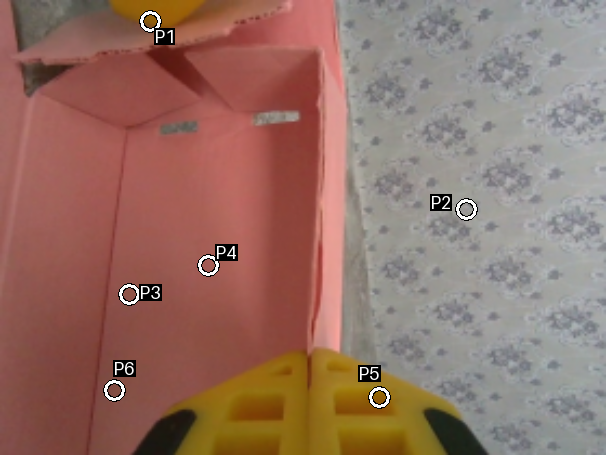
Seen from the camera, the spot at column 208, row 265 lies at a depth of 6 inches.
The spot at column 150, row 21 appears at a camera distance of 4 inches.
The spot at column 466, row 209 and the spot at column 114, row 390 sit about 16 inches from each other.
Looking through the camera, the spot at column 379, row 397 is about 3 inches away.
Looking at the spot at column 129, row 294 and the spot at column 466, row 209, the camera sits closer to the spot at column 129, row 294.
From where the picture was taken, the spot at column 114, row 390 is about 6 inches away.
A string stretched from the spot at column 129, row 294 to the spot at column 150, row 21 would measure 4 inches.
